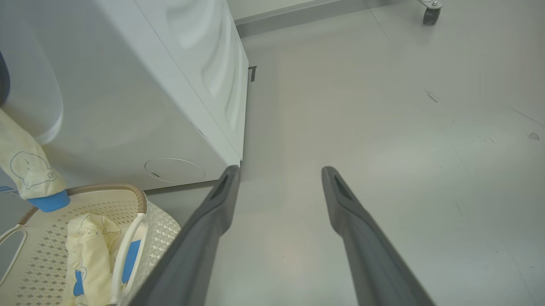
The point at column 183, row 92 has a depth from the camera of 29 cm.
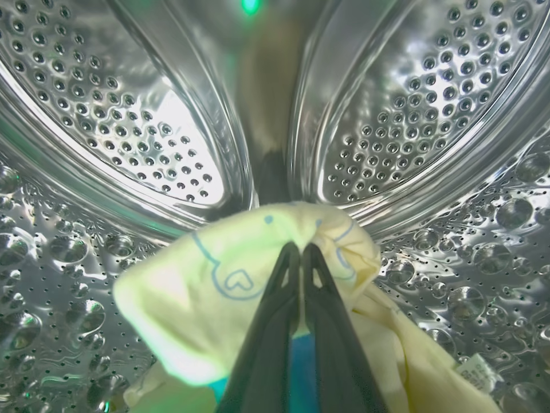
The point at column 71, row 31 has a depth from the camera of 23 cm.
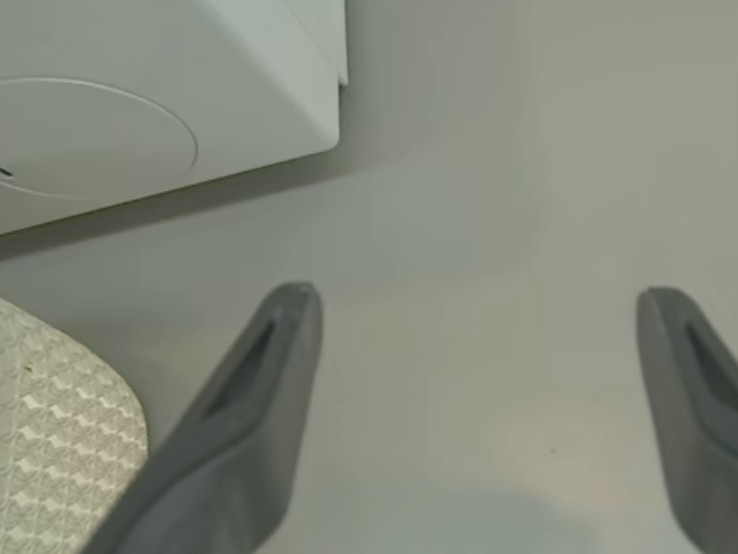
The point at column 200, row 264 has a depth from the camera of 46 cm.
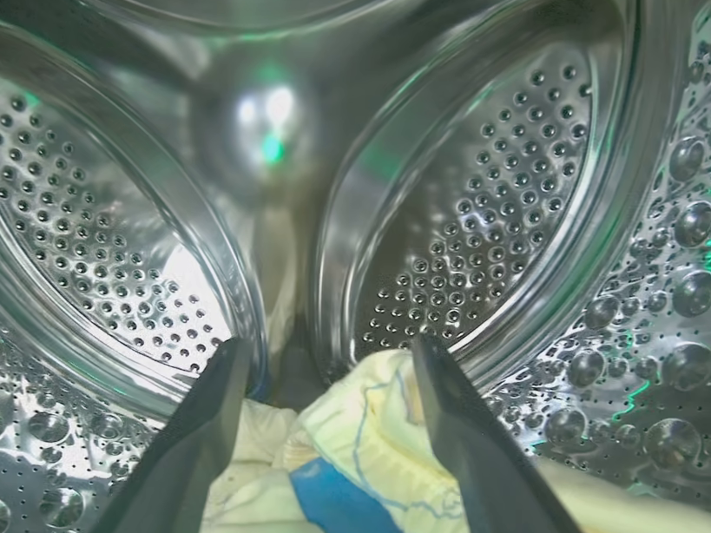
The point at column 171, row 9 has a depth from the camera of 26 cm.
